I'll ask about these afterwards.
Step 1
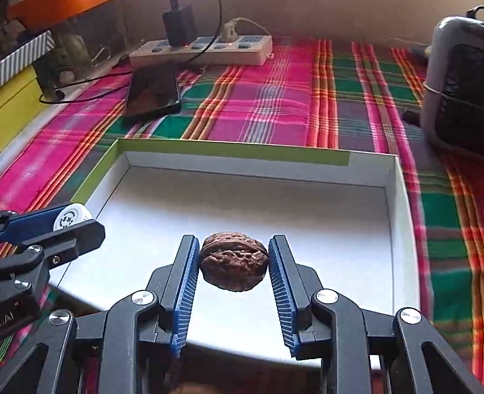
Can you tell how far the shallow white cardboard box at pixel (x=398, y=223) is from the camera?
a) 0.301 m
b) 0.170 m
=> b
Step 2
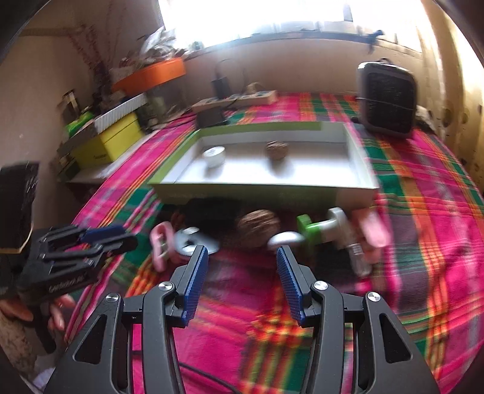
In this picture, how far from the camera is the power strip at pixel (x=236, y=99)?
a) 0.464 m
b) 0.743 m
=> a
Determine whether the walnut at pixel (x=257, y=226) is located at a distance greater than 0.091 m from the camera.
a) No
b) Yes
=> b
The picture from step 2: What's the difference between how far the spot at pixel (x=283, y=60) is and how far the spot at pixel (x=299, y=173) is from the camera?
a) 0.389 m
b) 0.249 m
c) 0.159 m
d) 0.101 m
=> b
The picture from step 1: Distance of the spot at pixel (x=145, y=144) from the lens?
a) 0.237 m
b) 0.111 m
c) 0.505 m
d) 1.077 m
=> a
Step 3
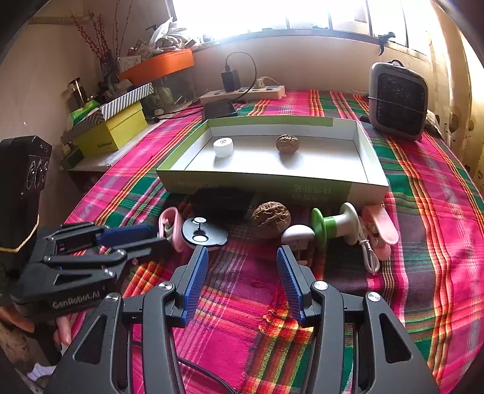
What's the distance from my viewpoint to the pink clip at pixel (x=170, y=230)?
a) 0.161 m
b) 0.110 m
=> a
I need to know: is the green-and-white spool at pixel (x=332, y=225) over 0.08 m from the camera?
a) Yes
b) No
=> a
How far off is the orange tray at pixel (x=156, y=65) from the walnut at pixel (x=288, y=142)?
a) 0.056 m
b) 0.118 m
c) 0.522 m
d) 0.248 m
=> c
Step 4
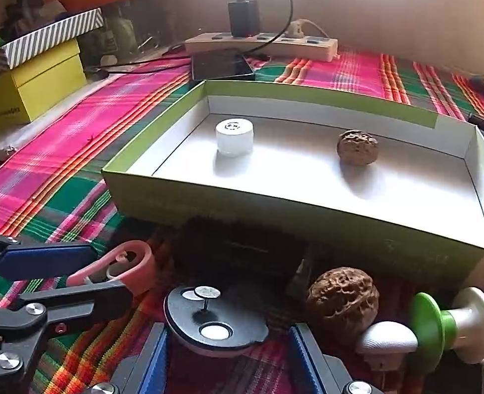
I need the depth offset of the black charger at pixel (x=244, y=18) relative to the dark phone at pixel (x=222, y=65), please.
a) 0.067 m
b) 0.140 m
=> a
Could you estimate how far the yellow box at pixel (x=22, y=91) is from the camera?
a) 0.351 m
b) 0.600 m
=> a
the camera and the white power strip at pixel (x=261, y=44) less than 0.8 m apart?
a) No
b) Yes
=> b
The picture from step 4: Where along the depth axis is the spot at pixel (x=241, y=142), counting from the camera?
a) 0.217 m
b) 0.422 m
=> a
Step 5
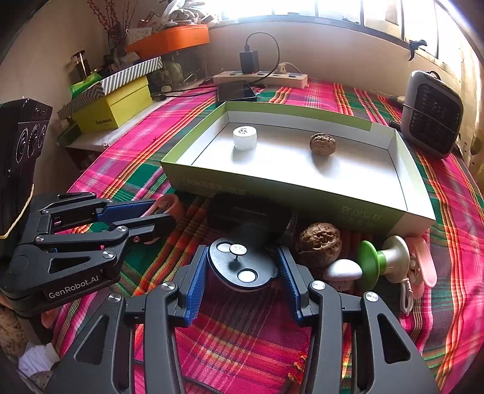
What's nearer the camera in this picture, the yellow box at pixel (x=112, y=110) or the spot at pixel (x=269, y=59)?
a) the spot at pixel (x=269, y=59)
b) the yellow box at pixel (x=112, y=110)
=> b
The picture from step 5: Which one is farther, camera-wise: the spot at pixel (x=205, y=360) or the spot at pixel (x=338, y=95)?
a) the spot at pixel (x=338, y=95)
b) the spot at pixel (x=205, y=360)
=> a
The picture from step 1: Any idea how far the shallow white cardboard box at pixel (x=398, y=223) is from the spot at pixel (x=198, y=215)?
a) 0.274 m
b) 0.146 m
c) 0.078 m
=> b
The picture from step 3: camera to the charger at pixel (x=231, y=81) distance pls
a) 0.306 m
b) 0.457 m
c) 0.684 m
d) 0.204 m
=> b
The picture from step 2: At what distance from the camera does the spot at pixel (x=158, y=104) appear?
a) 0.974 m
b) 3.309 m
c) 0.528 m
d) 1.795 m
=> c
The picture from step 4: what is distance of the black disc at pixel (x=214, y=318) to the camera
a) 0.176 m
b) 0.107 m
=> b
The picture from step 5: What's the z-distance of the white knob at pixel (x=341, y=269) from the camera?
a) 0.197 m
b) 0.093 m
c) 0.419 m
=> b
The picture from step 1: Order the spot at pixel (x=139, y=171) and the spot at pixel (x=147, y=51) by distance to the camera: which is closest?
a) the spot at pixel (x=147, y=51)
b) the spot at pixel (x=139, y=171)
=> b
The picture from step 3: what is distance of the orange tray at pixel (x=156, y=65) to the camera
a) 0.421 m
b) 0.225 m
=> a
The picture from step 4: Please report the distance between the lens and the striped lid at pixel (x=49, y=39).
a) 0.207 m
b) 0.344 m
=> b
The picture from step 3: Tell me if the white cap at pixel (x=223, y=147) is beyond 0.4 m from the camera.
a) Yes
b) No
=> b
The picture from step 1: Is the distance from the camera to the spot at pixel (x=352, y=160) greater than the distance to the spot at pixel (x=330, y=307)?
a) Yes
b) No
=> a
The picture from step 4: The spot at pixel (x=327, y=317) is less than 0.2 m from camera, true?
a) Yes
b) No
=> a
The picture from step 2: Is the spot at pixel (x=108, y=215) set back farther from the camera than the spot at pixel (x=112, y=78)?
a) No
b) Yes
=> a
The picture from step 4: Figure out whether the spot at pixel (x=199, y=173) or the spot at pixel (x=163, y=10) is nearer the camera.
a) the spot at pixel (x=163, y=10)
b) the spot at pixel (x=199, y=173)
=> b
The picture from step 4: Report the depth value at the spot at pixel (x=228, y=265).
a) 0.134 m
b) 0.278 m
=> a
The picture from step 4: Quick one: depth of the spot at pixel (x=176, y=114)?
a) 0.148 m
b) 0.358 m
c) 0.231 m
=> c
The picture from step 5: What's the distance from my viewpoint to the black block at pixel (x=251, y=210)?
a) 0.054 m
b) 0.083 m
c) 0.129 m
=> c
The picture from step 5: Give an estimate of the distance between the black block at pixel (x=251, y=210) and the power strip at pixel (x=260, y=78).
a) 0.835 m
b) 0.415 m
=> b
